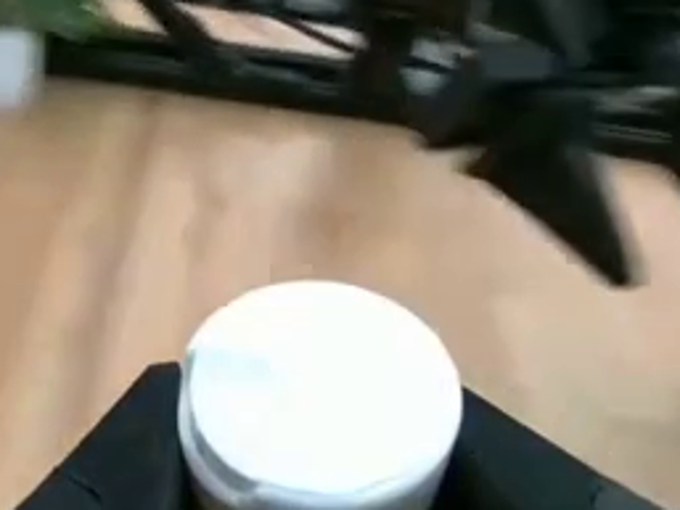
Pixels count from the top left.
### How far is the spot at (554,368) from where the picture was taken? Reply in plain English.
It's about 534 millimeters away.

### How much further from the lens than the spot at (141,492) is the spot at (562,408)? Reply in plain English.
Close to 440 millimeters.

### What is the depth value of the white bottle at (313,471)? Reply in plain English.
Looks like 78 millimeters.

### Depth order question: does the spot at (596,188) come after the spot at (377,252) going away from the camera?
no

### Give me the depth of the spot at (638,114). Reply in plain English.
It's 776 millimeters away.

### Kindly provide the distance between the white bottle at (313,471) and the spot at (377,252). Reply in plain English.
About 513 millimeters apart.

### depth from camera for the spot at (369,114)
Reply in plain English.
Depth: 737 millimeters.

